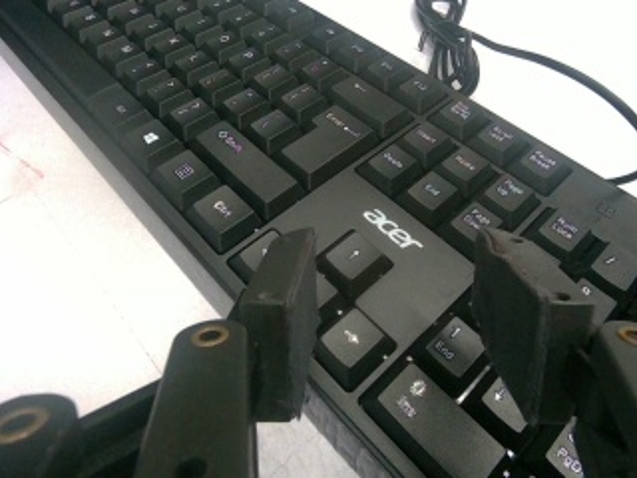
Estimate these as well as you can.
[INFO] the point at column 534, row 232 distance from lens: 14 cm.
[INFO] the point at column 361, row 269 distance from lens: 13 cm.
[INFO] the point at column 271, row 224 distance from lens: 15 cm.
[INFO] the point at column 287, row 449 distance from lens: 12 cm.
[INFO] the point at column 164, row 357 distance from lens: 14 cm.
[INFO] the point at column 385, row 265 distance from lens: 14 cm.
